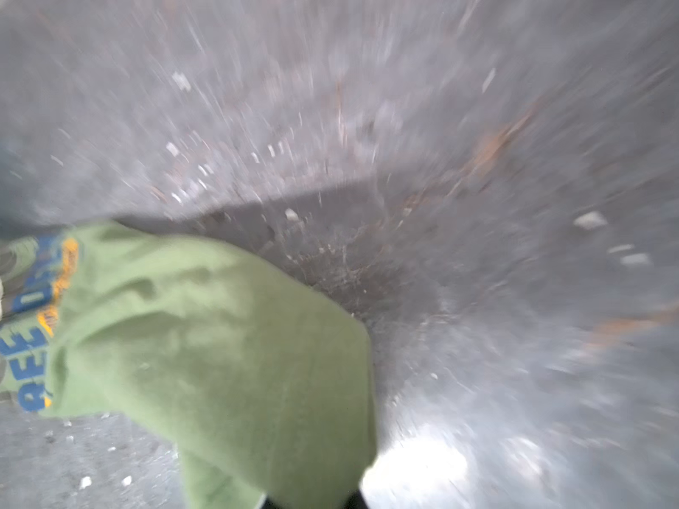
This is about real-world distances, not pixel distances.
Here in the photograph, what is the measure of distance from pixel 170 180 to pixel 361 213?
164mm

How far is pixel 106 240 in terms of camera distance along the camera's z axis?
23.7cm

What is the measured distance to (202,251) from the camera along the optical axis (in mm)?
203

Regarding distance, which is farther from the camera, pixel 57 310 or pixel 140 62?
pixel 140 62

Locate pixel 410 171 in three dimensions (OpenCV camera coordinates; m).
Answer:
(0.043, -0.047, 0.177)

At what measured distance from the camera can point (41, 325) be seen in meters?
0.221

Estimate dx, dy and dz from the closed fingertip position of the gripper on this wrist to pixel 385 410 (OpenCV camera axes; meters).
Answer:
(0.032, 0.036, 0.077)

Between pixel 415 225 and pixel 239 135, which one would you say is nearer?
pixel 415 225

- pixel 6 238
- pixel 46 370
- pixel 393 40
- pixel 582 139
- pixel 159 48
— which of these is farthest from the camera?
pixel 6 238

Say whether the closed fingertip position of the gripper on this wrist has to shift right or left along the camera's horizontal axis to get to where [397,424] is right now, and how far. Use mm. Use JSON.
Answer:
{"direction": "right", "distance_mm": 39}

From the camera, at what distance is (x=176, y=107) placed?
0.234 m

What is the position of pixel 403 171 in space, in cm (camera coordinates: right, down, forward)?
(3.9, -4.7, 17.9)

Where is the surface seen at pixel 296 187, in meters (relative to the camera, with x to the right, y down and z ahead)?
(-0.030, -0.043, 0.197)

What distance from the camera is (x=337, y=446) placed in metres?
0.074

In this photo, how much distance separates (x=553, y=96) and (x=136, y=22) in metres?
0.341

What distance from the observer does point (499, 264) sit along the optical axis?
161 millimetres

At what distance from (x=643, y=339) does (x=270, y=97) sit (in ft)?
0.826

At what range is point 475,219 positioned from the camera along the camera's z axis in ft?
0.544

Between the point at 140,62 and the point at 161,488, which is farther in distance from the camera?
the point at 140,62

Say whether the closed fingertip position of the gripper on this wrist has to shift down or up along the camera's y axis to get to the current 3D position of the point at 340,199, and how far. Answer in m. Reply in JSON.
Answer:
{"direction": "up", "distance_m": 0.084}

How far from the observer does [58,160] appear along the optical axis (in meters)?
0.274

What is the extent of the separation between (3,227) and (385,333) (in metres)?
0.425

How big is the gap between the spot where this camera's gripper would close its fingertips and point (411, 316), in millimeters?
91

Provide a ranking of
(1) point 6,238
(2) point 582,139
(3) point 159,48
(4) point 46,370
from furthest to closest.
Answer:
(1) point 6,238
(3) point 159,48
(4) point 46,370
(2) point 582,139

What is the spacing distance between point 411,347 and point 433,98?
0.140 m

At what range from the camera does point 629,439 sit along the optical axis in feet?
0.466

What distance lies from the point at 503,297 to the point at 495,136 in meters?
0.084
